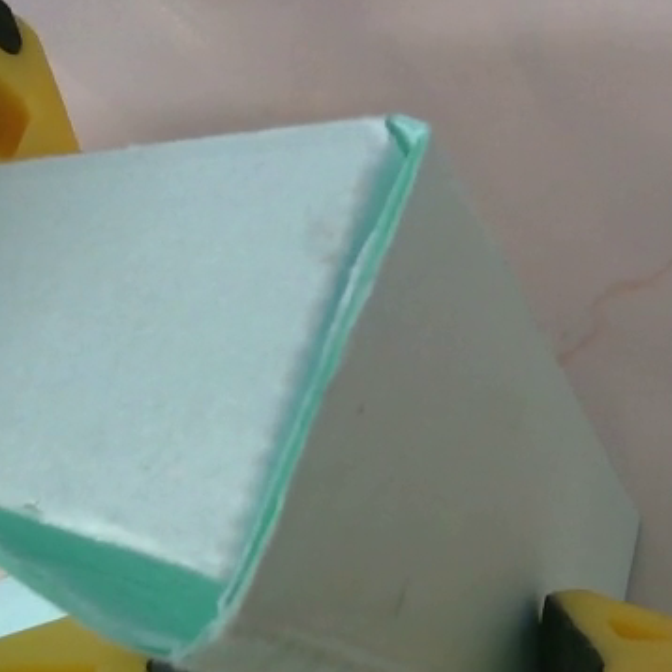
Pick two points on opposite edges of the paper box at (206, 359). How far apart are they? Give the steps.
True span ≈ 4.1 cm
Edge pixels: (136, 646), (263, 132)
Span in the image = √((263 − 136)² + (646 − 132)²) = 529 px
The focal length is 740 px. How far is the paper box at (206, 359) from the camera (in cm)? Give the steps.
Distance from the camera = focal length × true span / span in the image = 740 × 4.1 / 529 = 5.7 cm
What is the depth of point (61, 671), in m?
0.070
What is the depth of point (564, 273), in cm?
15.5
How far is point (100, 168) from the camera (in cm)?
7.2
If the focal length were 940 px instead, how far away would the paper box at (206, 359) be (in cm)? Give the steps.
Distance from the camera = focal length × true span / span in the image = 940 × 4.1 / 529 = 7.3 cm
